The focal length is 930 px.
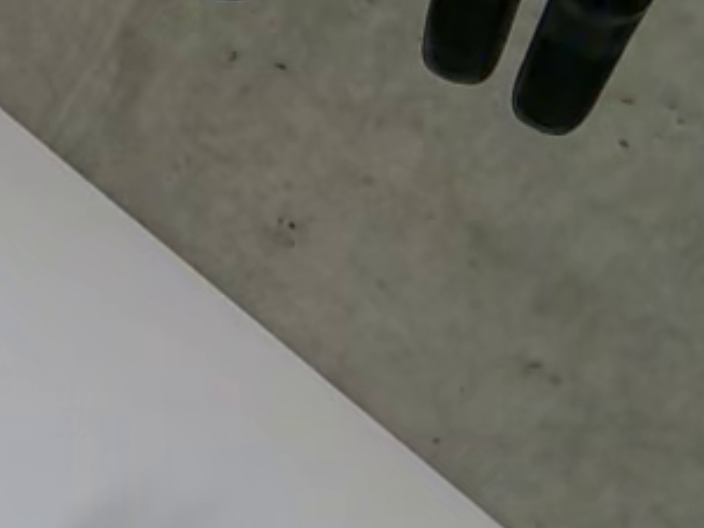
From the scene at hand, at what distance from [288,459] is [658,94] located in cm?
33.2

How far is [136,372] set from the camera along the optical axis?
55.8 cm

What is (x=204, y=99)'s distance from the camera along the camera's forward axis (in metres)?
0.709

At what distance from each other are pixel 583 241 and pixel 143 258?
12.35 inches

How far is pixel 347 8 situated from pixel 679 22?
0.698 feet

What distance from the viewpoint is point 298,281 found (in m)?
0.714

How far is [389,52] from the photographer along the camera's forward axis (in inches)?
26.44

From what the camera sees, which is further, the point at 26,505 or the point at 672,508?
the point at 672,508

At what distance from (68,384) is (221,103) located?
0.937 feet

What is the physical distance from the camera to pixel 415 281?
692 millimetres

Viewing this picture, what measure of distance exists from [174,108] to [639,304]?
0.366 m

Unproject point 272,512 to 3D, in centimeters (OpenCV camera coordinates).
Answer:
(-4.6, 14.4, 52.7)

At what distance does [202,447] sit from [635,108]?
35.4 cm

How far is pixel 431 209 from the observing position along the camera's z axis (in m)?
0.681

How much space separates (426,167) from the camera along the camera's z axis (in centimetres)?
67.8

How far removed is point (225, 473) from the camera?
1.737 ft

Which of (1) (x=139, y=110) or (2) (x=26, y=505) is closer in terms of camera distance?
(2) (x=26, y=505)

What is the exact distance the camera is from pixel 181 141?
0.719 m

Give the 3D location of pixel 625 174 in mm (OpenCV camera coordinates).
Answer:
(175, -58, 647)

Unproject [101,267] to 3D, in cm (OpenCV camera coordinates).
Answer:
(-17.8, 0.2, 63.9)
